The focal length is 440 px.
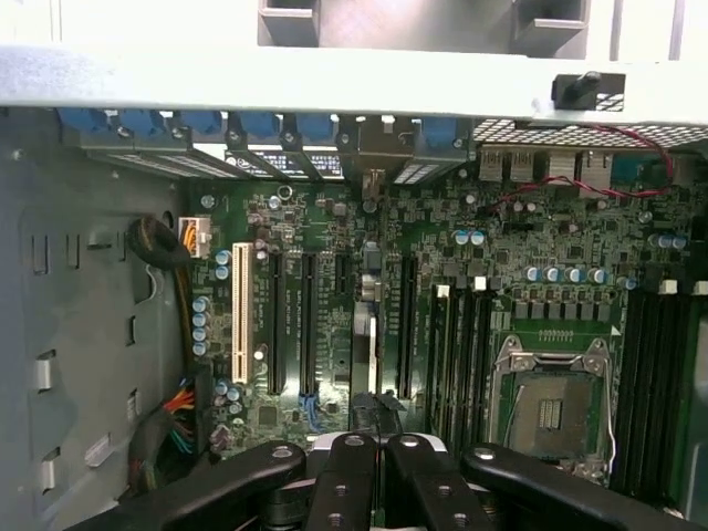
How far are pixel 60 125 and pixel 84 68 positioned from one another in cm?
5.5

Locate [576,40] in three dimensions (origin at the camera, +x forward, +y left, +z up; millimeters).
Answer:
(272, -141, 146)

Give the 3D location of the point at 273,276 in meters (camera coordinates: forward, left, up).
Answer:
(0.267, 0.049, -0.003)

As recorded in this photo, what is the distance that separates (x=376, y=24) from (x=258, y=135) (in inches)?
6.55

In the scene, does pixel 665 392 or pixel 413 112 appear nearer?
pixel 413 112

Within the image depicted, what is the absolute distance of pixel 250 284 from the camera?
0.268 metres

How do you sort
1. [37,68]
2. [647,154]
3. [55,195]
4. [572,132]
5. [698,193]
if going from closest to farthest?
[37,68] < [55,195] < [572,132] < [647,154] < [698,193]

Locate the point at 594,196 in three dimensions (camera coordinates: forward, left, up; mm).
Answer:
(238, -133, 41)

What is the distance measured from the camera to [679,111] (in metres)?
0.117

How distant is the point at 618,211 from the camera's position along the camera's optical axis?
26.8 cm

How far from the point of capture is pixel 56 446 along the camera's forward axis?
165 mm

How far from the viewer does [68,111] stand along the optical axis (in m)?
0.145

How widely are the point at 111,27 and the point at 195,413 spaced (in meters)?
0.249

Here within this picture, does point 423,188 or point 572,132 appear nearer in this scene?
point 572,132

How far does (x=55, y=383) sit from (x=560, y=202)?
276 mm

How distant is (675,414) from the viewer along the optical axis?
0.909 feet

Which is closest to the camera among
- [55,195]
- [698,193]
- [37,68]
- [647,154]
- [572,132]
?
[37,68]

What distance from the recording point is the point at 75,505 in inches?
6.95

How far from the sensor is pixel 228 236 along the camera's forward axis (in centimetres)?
27.1

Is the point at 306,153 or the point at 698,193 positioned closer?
the point at 306,153

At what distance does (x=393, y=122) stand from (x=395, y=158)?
13 mm

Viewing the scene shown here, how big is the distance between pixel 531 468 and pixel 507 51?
0.855ft

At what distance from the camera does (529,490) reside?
9.0cm
